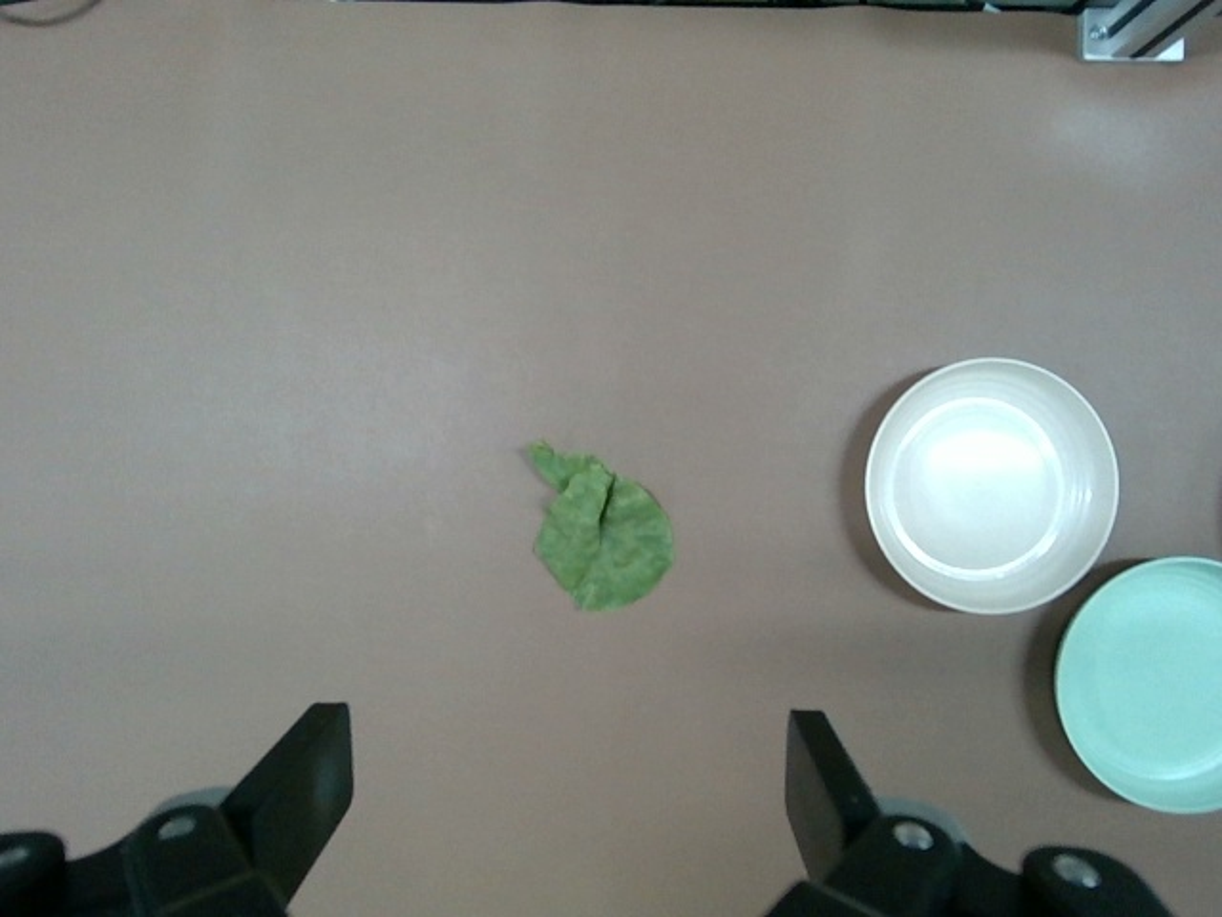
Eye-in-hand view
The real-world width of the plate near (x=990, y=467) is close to 19.7 cm.
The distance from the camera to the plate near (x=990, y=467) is 58.7 cm.
